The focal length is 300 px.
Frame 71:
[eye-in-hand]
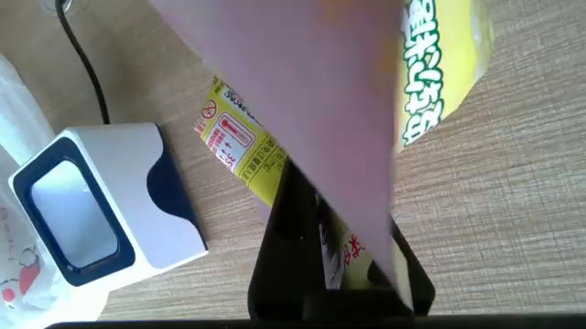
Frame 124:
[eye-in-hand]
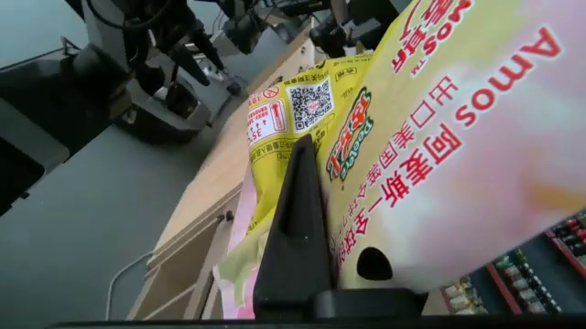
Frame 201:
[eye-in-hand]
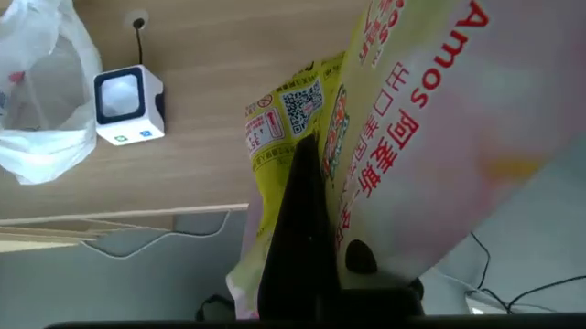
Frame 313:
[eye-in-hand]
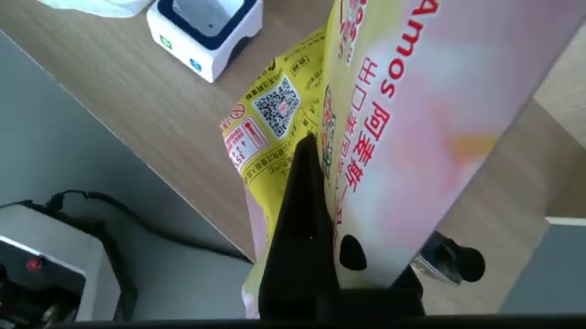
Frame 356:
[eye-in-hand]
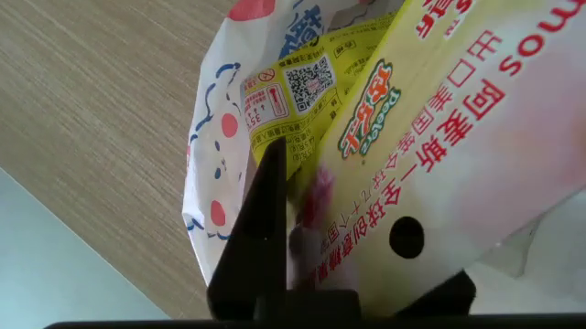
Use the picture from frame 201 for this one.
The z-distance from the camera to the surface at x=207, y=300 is 1074 millimeters.
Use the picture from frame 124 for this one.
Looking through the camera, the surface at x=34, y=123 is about 424 millimeters away.
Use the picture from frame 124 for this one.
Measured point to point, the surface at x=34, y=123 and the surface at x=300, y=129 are 475 millimeters apart.
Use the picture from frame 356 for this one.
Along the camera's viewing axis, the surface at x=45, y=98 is 236 millimeters out.
